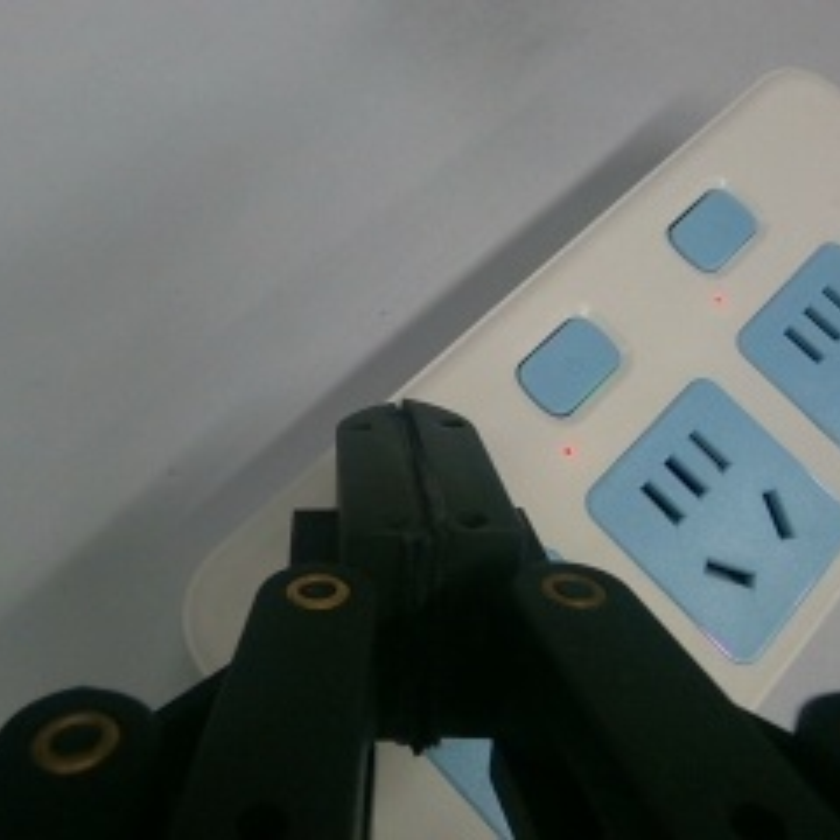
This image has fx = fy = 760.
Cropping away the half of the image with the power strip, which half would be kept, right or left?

left

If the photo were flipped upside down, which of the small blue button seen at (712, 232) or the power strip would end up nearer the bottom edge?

the small blue button

